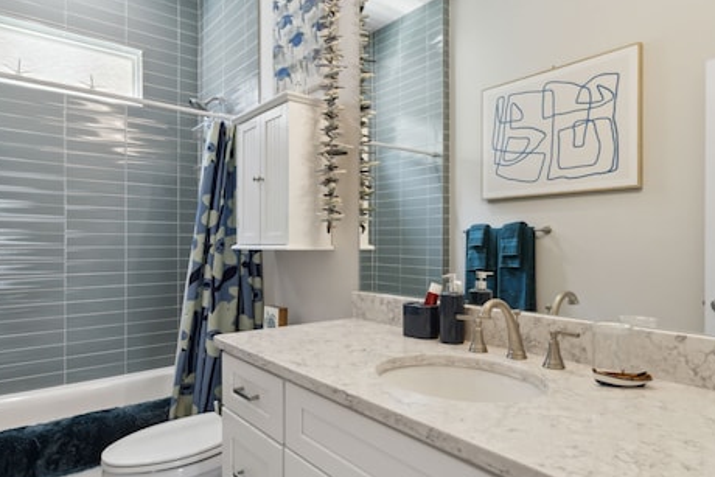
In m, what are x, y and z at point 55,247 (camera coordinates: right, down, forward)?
(-1.61, 0.05, 2.59)

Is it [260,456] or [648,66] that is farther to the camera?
[260,456]

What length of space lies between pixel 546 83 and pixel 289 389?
0.94 m

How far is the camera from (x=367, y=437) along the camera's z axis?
2.61 feet

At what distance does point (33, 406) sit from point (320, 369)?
2.11 meters

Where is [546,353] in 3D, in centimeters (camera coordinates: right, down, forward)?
(45, 27, 105)

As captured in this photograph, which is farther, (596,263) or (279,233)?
(279,233)

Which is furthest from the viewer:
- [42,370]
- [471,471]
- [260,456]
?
[42,370]

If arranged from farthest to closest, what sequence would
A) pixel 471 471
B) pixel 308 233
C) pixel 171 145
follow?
1. pixel 171 145
2. pixel 308 233
3. pixel 471 471

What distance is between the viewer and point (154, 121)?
2903 millimetres

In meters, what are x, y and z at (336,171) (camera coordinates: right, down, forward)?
(-0.07, -0.24, 1.66)

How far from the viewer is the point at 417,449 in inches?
27.5

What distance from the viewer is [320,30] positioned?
5.87 feet

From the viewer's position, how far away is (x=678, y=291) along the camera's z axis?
2.84 feet

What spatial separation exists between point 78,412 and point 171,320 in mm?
672

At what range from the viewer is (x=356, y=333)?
4.58 ft

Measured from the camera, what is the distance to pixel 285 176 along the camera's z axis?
169cm

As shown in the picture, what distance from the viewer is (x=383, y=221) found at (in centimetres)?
157

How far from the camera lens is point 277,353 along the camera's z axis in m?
1.15

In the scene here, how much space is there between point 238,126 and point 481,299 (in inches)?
55.1

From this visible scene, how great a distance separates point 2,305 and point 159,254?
781mm

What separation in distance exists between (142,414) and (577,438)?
2.24m

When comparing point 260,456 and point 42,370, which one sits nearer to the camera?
point 260,456
